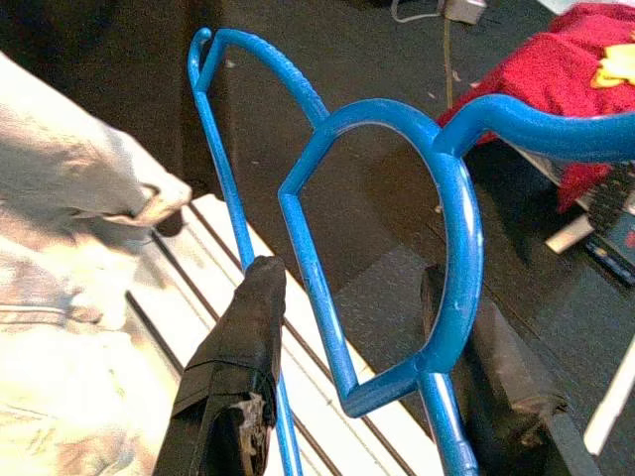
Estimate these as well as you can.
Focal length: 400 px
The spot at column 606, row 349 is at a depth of 110.0 centimetres.
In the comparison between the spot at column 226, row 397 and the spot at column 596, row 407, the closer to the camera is the spot at column 226, row 397.
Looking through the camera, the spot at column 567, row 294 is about 116.6 centimetres away.
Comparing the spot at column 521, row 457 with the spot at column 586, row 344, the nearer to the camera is the spot at column 521, row 457.
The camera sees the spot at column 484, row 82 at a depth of 110.5 centimetres.
